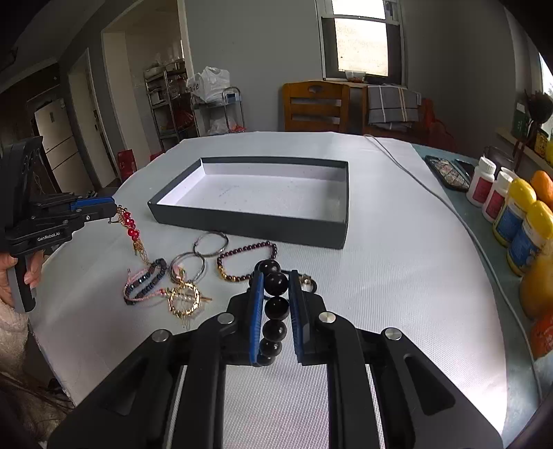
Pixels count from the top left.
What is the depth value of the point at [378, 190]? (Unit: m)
I'd estimate 0.336 m.
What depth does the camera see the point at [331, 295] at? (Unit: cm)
19.9 cm.
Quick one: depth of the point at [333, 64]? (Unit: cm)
Maybe 102.8 cm.
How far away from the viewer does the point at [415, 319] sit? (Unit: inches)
Close to 6.3 in.
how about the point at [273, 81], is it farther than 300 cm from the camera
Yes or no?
no
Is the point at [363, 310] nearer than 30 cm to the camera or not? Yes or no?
yes
